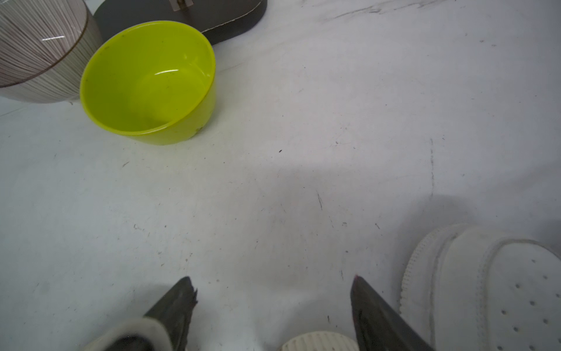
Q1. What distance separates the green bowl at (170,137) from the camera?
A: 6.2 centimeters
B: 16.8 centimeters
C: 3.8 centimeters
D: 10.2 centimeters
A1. B

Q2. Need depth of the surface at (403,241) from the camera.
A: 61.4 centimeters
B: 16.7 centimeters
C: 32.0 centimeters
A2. B

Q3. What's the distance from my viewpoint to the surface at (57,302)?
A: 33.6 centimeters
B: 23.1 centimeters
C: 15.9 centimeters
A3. C

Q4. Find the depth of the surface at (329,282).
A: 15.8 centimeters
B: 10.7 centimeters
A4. A

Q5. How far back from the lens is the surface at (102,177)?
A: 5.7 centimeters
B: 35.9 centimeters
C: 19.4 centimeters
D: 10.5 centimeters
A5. C

